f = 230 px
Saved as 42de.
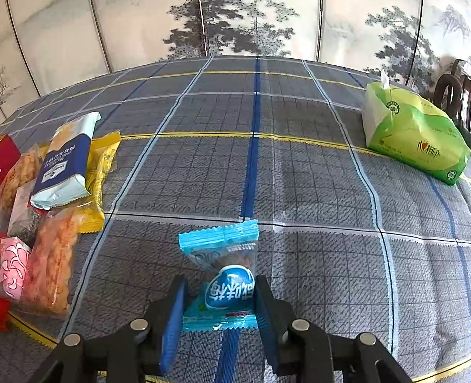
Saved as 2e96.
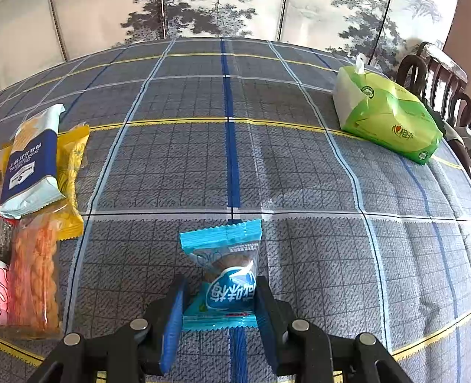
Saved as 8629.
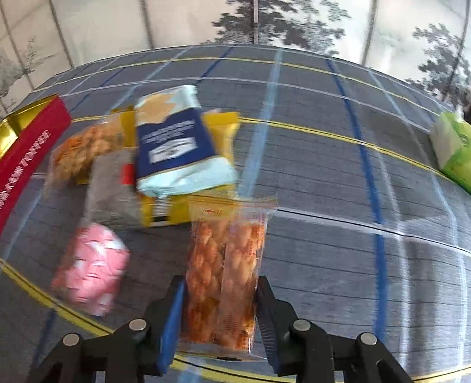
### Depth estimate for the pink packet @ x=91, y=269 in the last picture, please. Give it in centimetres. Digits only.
9.6

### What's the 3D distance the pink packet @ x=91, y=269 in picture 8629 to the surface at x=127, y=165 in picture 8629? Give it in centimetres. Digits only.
7.5

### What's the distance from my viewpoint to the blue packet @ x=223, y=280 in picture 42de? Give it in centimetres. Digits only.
9.5

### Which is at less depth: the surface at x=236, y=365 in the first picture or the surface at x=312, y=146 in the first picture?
surface at x=236, y=365 in the first picture

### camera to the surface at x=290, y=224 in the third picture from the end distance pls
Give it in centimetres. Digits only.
15.1

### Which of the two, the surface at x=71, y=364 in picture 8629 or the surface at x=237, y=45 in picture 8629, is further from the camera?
surface at x=237, y=45 in picture 8629

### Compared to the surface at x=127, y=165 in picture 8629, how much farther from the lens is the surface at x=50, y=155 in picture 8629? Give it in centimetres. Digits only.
7.0

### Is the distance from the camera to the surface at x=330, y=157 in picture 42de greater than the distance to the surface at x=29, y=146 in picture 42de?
no

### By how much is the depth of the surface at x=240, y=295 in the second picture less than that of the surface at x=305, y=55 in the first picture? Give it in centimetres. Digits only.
76.3

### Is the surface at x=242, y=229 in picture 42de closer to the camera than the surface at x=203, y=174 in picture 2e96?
yes

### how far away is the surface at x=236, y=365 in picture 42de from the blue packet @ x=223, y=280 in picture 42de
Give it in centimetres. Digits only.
4.8

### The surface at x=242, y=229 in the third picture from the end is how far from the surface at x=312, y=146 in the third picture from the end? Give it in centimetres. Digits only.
14.7

